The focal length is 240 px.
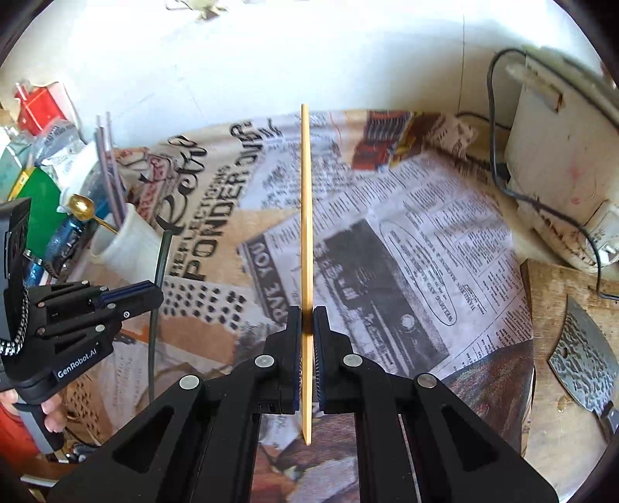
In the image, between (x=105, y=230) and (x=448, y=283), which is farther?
(x=105, y=230)

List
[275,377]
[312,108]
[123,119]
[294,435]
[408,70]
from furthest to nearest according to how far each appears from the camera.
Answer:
1. [123,119]
2. [312,108]
3. [408,70]
4. [294,435]
5. [275,377]

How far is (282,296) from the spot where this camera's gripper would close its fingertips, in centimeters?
10.7

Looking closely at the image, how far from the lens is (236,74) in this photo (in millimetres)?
283

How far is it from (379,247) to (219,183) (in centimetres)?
26.7

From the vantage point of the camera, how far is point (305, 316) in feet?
0.390

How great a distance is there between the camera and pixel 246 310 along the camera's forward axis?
0.776 ft

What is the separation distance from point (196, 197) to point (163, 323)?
20.7cm

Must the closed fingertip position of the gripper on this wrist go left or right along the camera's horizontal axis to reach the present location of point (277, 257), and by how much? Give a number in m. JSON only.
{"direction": "left", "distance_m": 0.028}

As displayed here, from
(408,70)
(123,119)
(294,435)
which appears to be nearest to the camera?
(294,435)

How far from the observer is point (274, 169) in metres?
0.340

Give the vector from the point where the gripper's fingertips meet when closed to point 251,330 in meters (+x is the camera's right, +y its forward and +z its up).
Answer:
(-0.051, 0.095, -0.037)

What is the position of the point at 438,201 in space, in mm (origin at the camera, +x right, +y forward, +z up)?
(165, 250, 66)

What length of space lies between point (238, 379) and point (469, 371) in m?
0.199

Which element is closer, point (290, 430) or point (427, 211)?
point (290, 430)

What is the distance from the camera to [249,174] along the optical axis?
349 millimetres

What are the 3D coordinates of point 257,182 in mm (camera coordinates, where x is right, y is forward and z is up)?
(-65, 333, 106)

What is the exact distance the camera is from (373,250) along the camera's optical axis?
0.236 metres

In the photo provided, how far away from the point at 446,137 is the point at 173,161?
0.515 metres

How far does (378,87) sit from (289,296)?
311 millimetres

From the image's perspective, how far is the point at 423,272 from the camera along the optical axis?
212 millimetres

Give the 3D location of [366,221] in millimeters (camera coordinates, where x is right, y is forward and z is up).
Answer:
(72, 257, 39)

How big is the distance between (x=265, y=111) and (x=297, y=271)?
10.97 inches

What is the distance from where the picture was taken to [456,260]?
0.210m

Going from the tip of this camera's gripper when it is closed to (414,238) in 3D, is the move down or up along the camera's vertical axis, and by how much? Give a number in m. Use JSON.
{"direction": "up", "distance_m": 0.055}

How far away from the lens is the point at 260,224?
29.0cm

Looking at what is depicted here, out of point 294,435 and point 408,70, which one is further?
point 408,70
